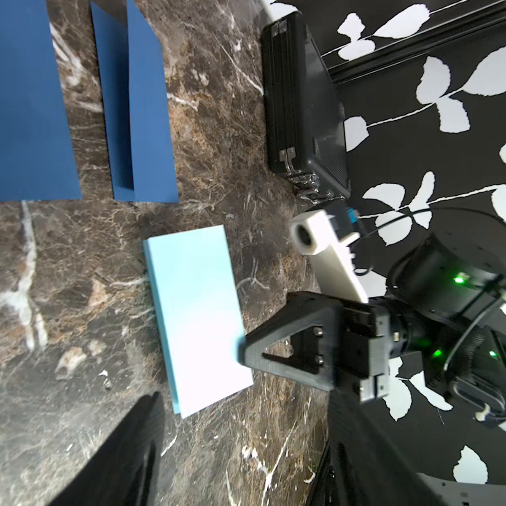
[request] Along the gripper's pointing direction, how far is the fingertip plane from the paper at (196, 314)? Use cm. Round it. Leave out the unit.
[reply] 9
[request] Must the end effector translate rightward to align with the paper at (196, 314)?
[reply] no
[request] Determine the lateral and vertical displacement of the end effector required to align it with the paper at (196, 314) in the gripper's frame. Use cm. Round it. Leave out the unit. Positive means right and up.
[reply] (-3, -3)
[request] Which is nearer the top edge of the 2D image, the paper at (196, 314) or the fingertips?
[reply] the paper at (196, 314)
